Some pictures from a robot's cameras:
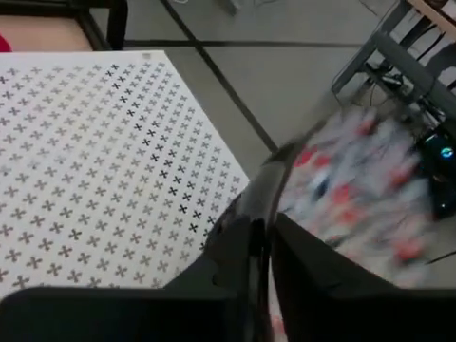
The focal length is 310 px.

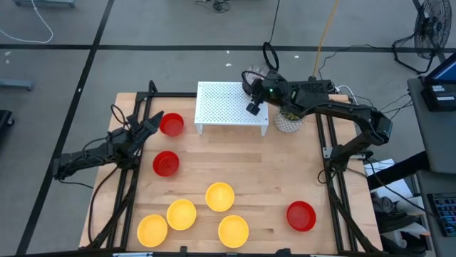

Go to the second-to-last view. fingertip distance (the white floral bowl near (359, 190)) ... 8.2 cm.
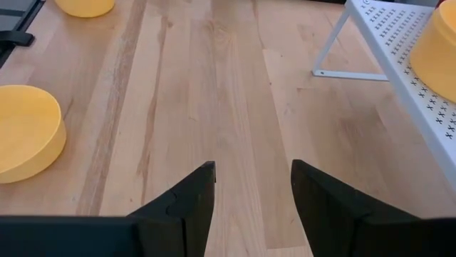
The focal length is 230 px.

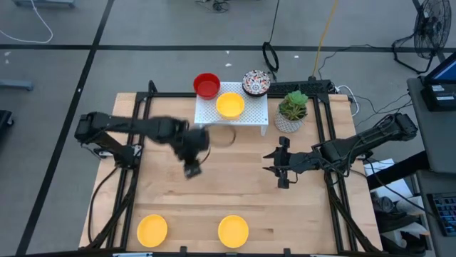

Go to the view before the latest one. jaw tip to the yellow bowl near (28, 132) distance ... 31.6 cm.
